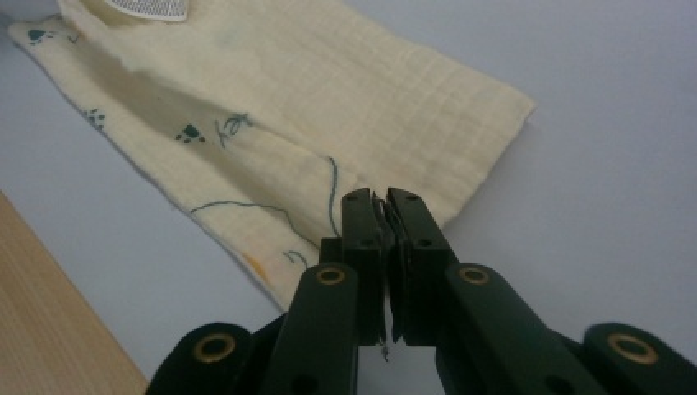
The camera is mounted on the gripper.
* **point <332, 241> observed depth:** 87 mm
* **distance camera to the cloth near <329, 99>:** 182 mm
* **point <332, 241> ↔ the cloth near <329, 99> distance:** 113 mm
* **point <303, 227> depth value:** 135 mm
* **estimated depth of point <230, 168>:** 162 mm
* **point <43, 311> camera distance:** 143 mm
* **Euclidean distance point <43, 311> to point <382, 366>:** 136 mm
* **depth margin point <48, 92> over point <382, 366>:** 80 mm
